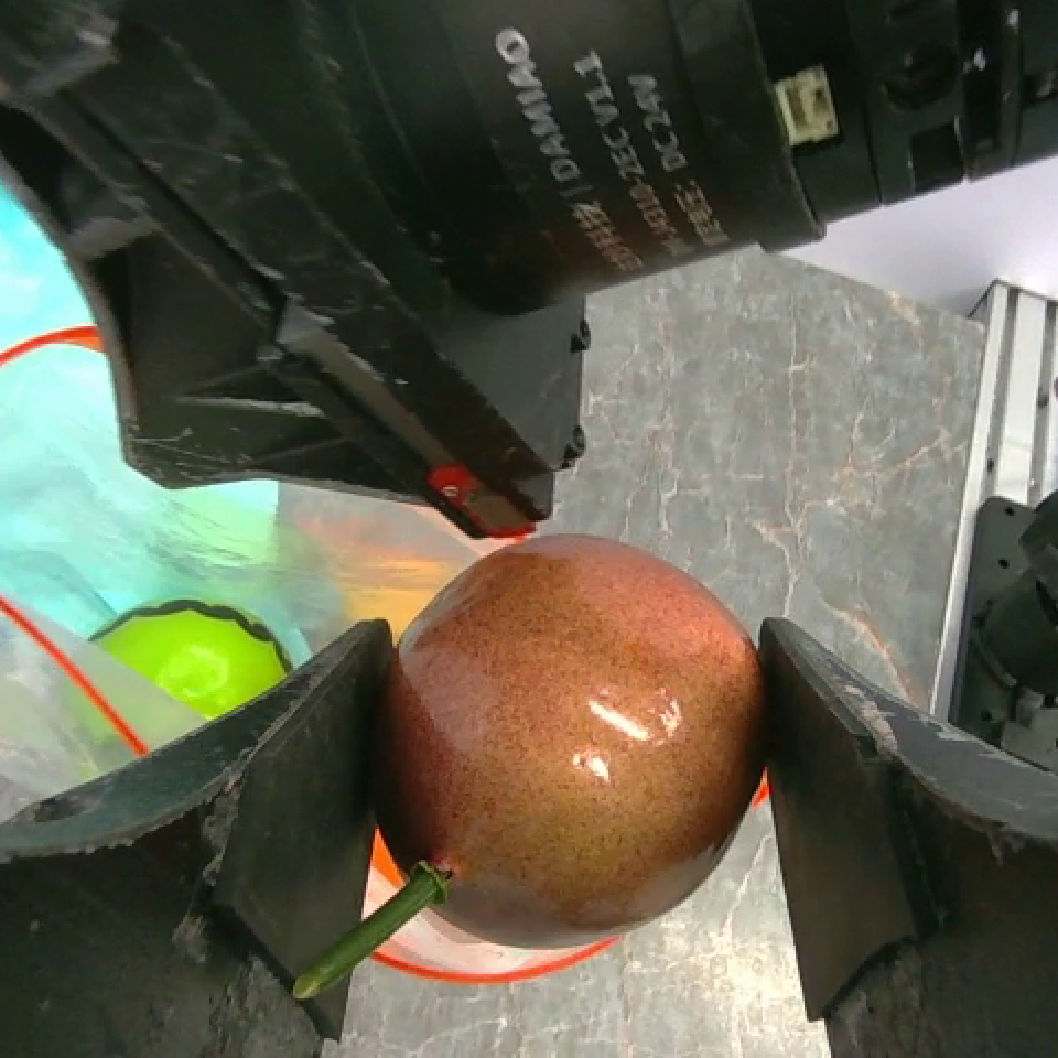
Q1. Which half of the photo would a careless crop have to discard to lose the green fruit at (206, 655), right or left?
A1. left

Q2. A person stands opposite the camera, facing it. Is 'reach left from the brownish-red round fruit at (571, 748)' the right advice for getting the green fruit at (206, 655)?
A2. no

Q3. Which of the green fruit at (206, 655) or the brownish-red round fruit at (571, 748) would a ball rolled straight from the camera at constant speed hit first, if aimed at each in turn?
A3. the brownish-red round fruit

Q4. Suppose a depth-based mist overlay is applied to the picture. Which of the green fruit at (206, 655) or the brownish-red round fruit at (571, 748) would be hidden more by the mist?
A4. the green fruit

